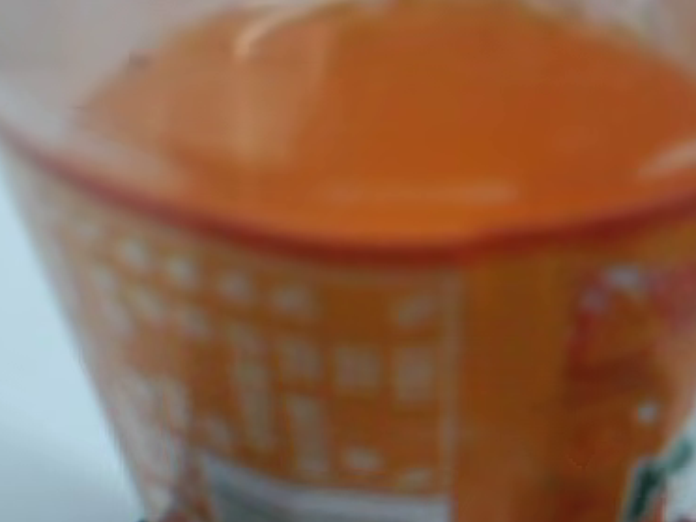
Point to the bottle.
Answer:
(418, 335)

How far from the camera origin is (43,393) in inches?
8.82

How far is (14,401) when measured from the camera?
222 mm

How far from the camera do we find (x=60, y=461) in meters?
0.21

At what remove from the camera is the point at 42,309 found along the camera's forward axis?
246 mm

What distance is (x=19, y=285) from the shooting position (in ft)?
0.83
